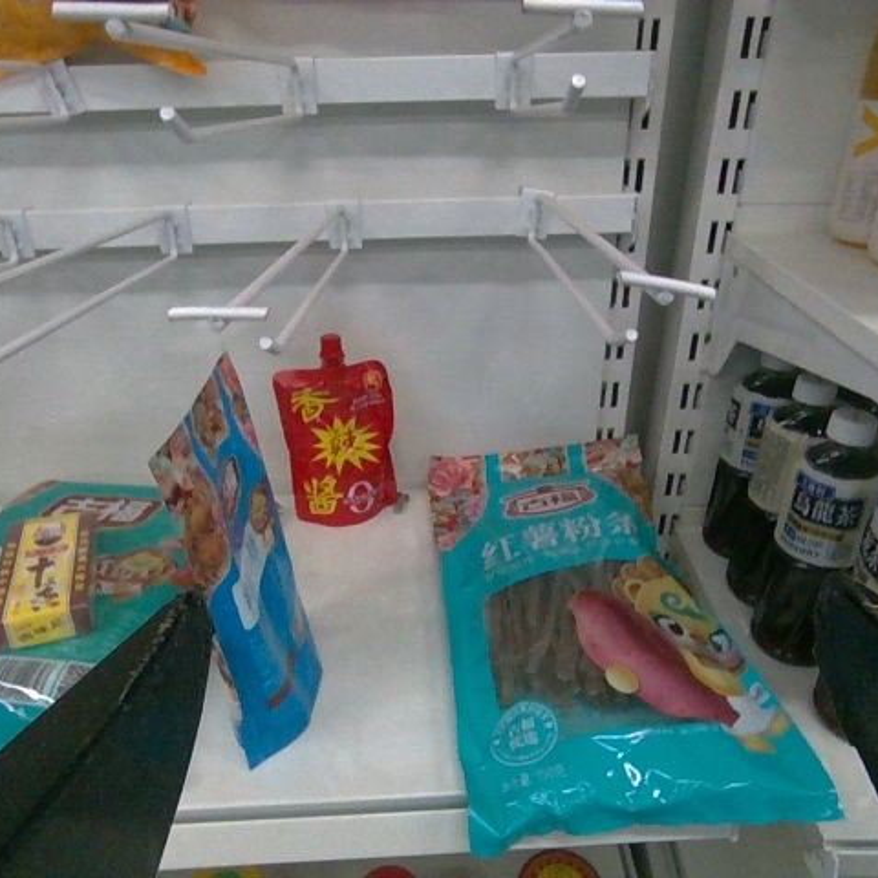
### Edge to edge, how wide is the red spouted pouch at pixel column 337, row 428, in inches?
Around 3.7 inches across.

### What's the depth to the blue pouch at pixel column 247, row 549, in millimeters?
About 427 millimeters.

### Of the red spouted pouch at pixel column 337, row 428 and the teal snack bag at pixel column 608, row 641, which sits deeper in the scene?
The red spouted pouch, by depth.

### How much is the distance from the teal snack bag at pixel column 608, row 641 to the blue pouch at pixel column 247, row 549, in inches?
Somewhere around 9.1 inches.

